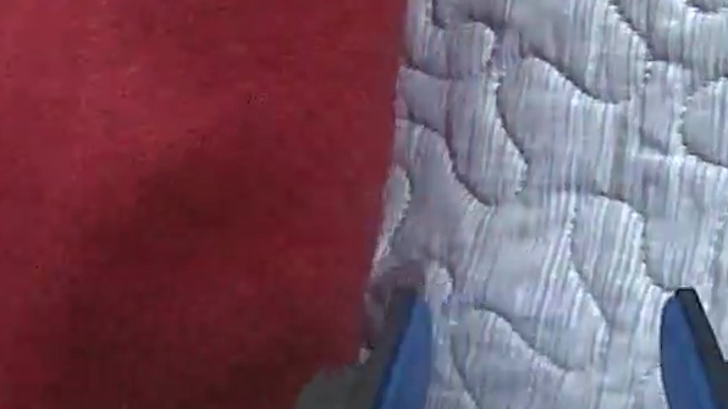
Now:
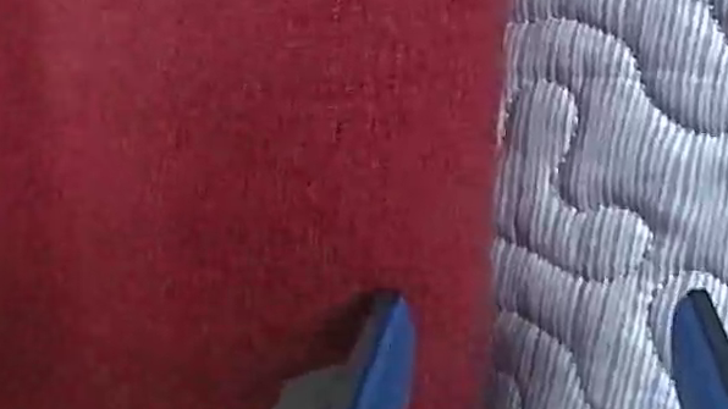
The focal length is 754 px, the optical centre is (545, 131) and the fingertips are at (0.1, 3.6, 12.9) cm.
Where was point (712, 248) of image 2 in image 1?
[535, 35]
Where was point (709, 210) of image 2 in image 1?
[531, 7]
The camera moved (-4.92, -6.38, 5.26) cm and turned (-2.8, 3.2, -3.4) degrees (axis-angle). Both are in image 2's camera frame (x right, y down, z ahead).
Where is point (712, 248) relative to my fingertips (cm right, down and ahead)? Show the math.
Same point in image 1: (535, 35)
Lens distortion: small
Corrected for the turn = (535, 35) rotated by (2.8, -3.2, 3.4) degrees = (499, -5)
Parallax in y = -5 − 248 = -253 px
Pixels from centre = -5 − 131 = -136 px
Depth = (focal length × move down − pixels from centre × move ahead) ÷ parallax = (754 × (-6.38) − (-136) × 5.26) ÷ (-253) = (-4810.52 − (-715.36)) ÷ (-253) = -4095.16 ÷ (-253) = 16.2 cm
Right of the camera = (x − centre x) × depth ÷ focal length = (712 − 545) × 16.2 ÷ 754 = 3.6 cm
Down from the camera = (y − centre y) × depth ÷ focal length = (248 − 131) × 16.2 ÷ 754 = 2.5 cm
Offset = (right, down, depth) − fingertips = (3.6, 2.5, 16.2) − (0.1, 3.6, 12.9) = (3.5, -1.1, 3.3) cm
Between the fingers? no
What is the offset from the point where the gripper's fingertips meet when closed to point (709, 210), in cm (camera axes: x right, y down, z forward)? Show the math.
Same point in image 1: (531, 7)
Lens distortion: small
Corrected for the turn = (531, 7) rotated by (2.8, -3.2, 3.4) degrees = (497, -33)
Parallax in y = -33 − 210 = -243 px
Pixels from centre = -33 − 131 = -164 px
Depth = (focal length × move down − pixels from centre × move ahead) ÷ parallax = (754 × (-6.38) − (-164) × 5.26) ÷ (-243) = (-4810.52 − (-862.64)) ÷ (-243) = -3947.88 ÷ (-243) = 16.2 cm
Right of the camera = (x − centre x) × depth ÷ focal length = (709 − 545) × 16.2 ÷ 754 = 3.5 cm
Down from the camera = (y − centre y) × depth ÷ focal length = (210 − 131) × 16.2 ÷ 754 = 1.7 cm
Offset = (right, down, depth) − fingertips = (3.5, 1.7, 16.2) − (0.1, 3.6, 12.9) = (3.4, -1.9, 3.3) cm
Between the fingers? no
